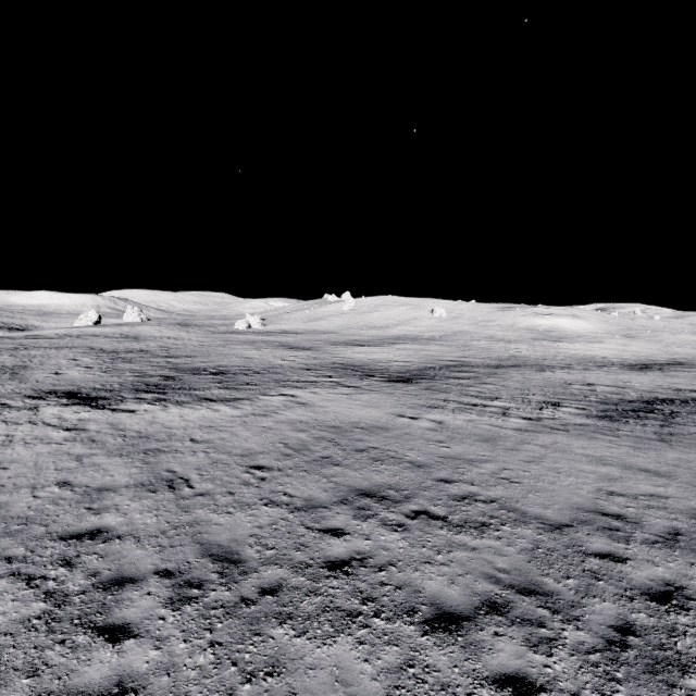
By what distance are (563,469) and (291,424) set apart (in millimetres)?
10357

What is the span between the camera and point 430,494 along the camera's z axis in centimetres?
963

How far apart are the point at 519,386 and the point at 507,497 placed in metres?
17.4

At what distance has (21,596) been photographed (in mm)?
5930

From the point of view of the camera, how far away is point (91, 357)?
34.5 metres

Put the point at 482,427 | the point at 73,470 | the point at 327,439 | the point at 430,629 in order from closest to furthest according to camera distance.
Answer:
1. the point at 430,629
2. the point at 73,470
3. the point at 327,439
4. the point at 482,427

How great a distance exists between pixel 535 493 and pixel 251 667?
831 cm

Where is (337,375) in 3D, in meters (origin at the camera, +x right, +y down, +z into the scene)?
(-0.82, 2.21, 27.73)

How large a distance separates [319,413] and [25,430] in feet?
39.1

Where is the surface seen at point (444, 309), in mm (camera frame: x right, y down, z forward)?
(22073, -8854, 79812)

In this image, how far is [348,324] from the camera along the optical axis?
76812 mm

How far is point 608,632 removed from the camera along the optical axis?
5.50 meters

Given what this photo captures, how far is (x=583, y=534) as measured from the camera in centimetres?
799

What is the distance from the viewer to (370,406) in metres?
18.8

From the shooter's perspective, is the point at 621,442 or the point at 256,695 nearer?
the point at 256,695

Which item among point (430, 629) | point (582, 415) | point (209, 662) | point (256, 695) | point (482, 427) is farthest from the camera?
point (582, 415)

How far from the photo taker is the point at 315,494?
9.50 metres

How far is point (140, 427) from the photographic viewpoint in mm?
14492

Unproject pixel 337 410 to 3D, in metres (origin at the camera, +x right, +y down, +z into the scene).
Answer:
(-0.53, 3.19, 17.77)

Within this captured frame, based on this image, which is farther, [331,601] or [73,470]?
[73,470]

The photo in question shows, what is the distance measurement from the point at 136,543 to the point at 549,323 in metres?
77.5

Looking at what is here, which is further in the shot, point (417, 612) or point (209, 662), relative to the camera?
point (417, 612)

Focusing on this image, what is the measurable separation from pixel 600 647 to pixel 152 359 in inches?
1470
